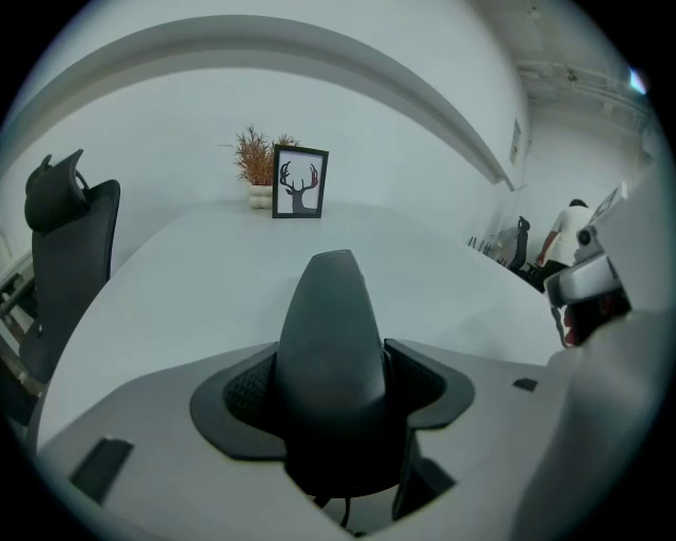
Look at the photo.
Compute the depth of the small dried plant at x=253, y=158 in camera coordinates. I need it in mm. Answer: 401 mm
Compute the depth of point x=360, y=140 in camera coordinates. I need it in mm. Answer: 618 mm
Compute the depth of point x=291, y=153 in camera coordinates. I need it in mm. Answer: 351 mm
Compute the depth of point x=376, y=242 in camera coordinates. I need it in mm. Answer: 371 mm
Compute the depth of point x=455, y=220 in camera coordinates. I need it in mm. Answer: 1289 mm
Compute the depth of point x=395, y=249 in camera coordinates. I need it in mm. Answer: 351 mm
